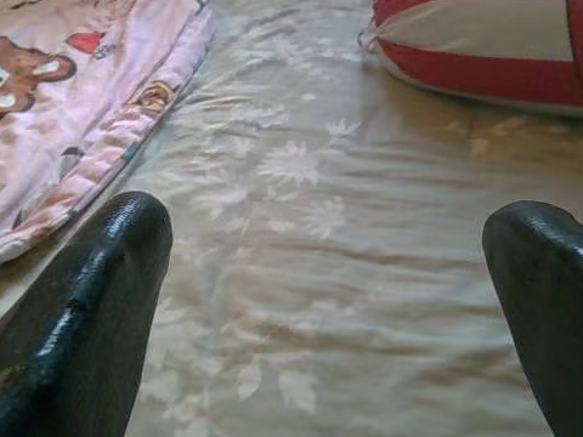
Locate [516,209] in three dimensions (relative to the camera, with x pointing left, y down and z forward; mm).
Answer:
(-44, -2, 95)

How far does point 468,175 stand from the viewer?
0.613 metres

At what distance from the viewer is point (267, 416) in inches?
15.38

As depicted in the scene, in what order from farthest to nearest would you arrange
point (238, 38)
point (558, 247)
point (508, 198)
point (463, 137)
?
point (238, 38), point (463, 137), point (508, 198), point (558, 247)

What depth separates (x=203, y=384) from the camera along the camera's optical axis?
410 millimetres

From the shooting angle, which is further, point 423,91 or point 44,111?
point 423,91

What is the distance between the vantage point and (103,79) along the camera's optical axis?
71.8 cm

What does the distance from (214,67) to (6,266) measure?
45.1cm

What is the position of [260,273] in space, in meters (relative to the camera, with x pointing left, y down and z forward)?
(0.032, 0.055, 0.494)

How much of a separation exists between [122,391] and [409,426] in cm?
35.6

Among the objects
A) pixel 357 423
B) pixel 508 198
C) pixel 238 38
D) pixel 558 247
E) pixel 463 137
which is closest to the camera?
pixel 558 247

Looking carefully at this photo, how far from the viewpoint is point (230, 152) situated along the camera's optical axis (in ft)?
2.085

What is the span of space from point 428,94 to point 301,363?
1.618ft

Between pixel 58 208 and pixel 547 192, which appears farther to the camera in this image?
pixel 547 192

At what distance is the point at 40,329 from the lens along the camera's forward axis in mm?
61

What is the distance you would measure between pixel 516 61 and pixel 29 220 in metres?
0.613

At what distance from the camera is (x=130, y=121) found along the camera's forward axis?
25.21 inches

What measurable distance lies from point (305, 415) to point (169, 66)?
55.8 cm

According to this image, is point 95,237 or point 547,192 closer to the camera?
point 95,237

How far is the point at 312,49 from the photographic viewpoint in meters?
0.845

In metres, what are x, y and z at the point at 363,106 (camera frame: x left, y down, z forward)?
(-0.106, -0.166, 0.720)

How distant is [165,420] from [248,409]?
0.211ft

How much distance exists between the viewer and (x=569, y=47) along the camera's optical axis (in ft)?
1.964
